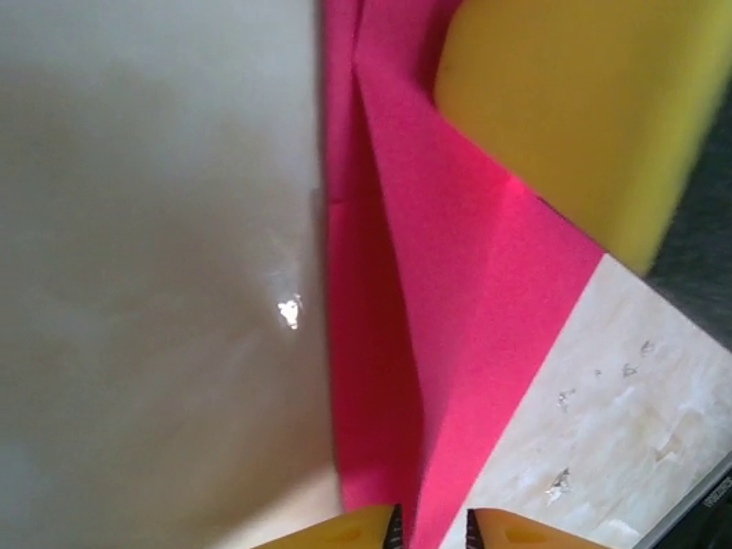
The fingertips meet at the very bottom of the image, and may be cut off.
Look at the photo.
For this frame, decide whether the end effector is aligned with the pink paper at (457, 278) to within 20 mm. nope
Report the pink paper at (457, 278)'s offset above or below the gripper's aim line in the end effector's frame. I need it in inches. up 1.5 in
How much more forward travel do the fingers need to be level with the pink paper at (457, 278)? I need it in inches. about 1.0 in
